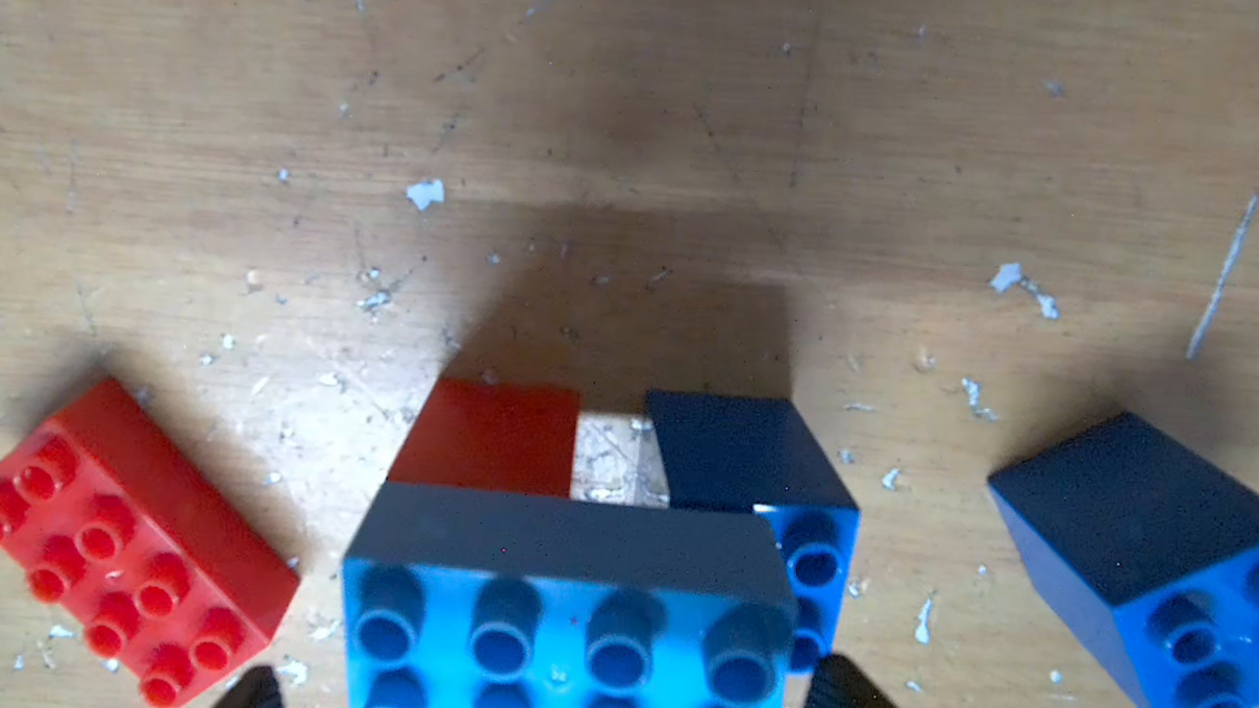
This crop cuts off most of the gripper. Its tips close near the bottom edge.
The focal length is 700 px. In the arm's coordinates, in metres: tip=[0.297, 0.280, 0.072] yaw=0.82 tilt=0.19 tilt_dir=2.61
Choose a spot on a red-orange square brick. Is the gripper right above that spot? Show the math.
Red-orange square brick: pixel (131, 542)
Going straight down, the gripper lands at: (532, 701)
Offset right in the image ~ -0.085 m
Offset up in the image ~ -0.011 m (as if seen from straight overhead; perspective puts the point's pixel above the landing spot)
Image right, in the arm's axes = (cos(yaw), sin(yaw)) = (cos(0.82), sin(0.82)) = (0.682, 0.731)
Image up, in the arm's axes = (-sin(yaw), cos(yaw)) = (-0.731, 0.682)
Move = offset right * image right + offset up * image up = -0.085 * (0.682, 0.731) + (-0.011) * (-0.731, 0.682) = (-0.050, -0.070) m
Target = tip + move = (0.297, 0.280) + (-0.050, -0.070) = (0.247, 0.210) m
Length of the move = sqrt((-0.050)**2 + (-0.070)**2) = 0.086 m
Lined up (within 0.02 m)? 0.086 >= 0.02, so no
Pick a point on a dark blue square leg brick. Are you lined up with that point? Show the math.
Dark blue square leg brick: pixel (1174, 568)
Going straight down, the gripper lands at: (532, 701)
Offset right in the image ~ 0.108 m
Offset up in the image ~ 0.003 m
Image right, in the arm's axes = (cos(yaw), sin(yaw)) = (cos(0.82), sin(0.82)) = (0.682, 0.731)
Image up, in the arm's axes = (-sin(yaw), cos(yaw)) = (-0.731, 0.682)
Move = offset right * image right + offset up * image up = 0.108 * (0.682, 0.731) + 0.003 * (-0.731, 0.682) = (0.071, 0.081) m
Target = tip + move = (0.297, 0.280) + (0.071, 0.081) = (0.368, 0.361) m
Length of the move = sqrt(0.071**2 + 0.081**2) = 0.108 m
Lined up (within 0.02 m)? 0.108 >= 0.02, so no
